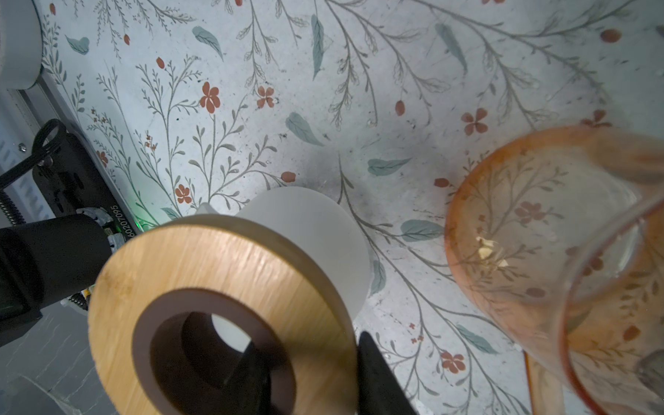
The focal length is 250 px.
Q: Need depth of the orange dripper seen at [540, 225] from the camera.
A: It's about 151 mm away.
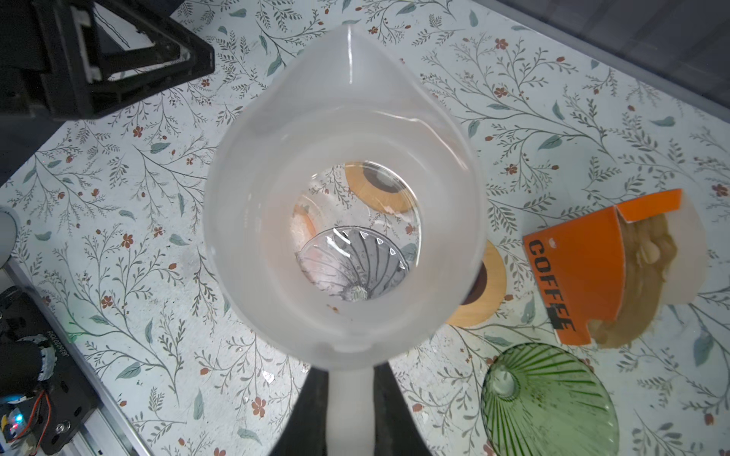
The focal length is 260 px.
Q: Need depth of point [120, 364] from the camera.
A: It's about 320 mm away.
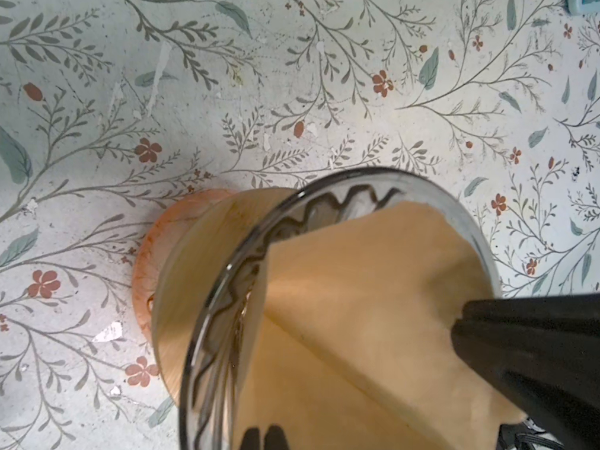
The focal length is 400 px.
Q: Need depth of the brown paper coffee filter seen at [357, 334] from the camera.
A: It's about 158 mm away.
